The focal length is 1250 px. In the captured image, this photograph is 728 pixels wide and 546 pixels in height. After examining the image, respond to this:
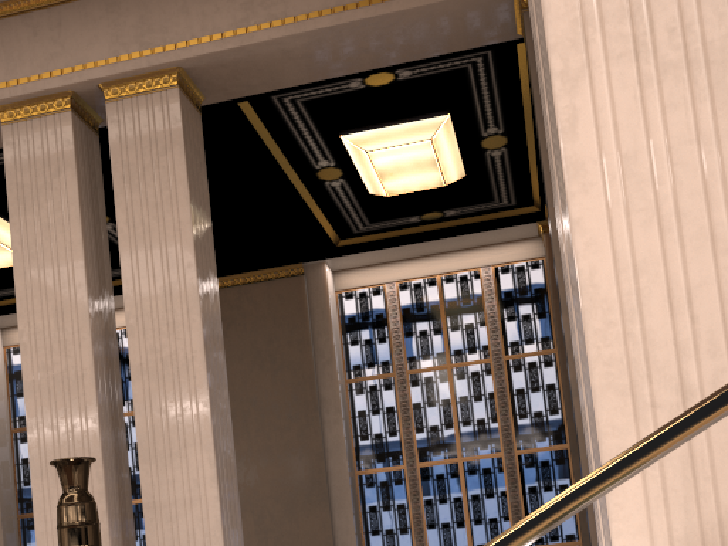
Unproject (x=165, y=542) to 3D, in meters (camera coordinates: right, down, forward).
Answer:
(-1.70, 2.29, 10.49)

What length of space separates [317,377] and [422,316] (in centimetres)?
178

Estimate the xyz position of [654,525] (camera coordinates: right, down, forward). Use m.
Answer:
(0.85, 0.74, 3.71)

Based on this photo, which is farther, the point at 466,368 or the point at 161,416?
the point at 466,368

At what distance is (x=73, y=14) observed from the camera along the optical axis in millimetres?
11656

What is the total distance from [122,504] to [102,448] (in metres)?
0.61

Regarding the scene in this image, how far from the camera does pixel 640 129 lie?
4009mm

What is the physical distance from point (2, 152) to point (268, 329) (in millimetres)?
5941

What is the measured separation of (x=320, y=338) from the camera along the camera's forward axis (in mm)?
17763

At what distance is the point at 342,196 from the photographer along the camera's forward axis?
1592 centimetres

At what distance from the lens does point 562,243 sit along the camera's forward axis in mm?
5140

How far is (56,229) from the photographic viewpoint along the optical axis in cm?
1137

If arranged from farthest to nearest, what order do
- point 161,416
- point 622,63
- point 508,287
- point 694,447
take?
1. point 508,287
2. point 161,416
3. point 622,63
4. point 694,447

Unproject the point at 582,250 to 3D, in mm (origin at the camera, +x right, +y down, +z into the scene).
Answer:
(656, -59, 3950)

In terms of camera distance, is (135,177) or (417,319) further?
(417,319)

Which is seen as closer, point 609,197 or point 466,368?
point 609,197

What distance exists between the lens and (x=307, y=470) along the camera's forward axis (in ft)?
56.6

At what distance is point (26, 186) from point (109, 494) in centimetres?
295

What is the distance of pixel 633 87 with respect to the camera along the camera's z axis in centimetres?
405

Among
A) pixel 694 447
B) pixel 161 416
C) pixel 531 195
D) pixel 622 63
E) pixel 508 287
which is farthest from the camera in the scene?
pixel 508 287

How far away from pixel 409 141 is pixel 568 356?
4.33 meters

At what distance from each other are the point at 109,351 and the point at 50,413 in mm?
873

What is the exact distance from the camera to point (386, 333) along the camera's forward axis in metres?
18.2
